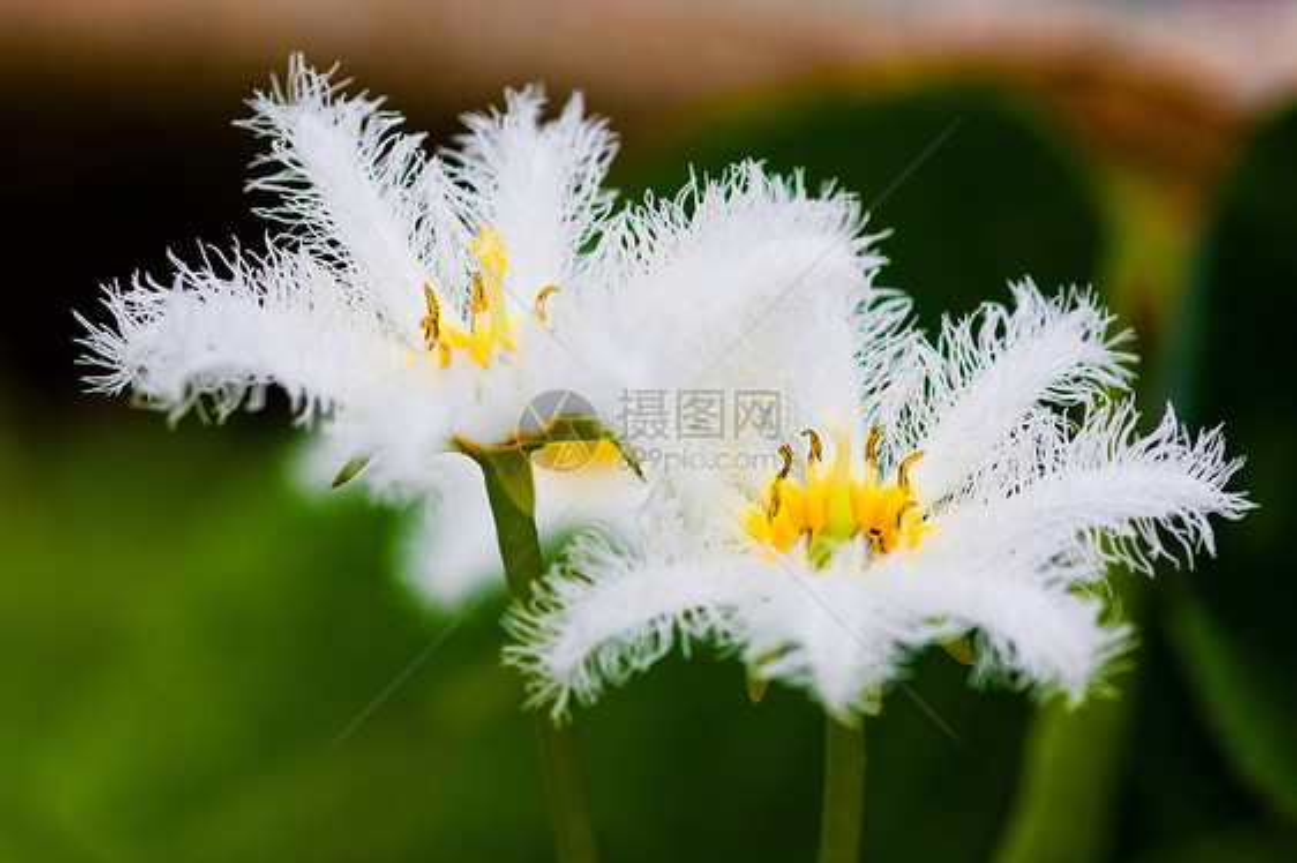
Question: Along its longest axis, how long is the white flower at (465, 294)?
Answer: 2.1cm

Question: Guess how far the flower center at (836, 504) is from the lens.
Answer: 6.1cm

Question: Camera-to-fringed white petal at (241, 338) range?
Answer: 5.5cm

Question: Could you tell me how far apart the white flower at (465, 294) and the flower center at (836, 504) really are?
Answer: 1.2cm

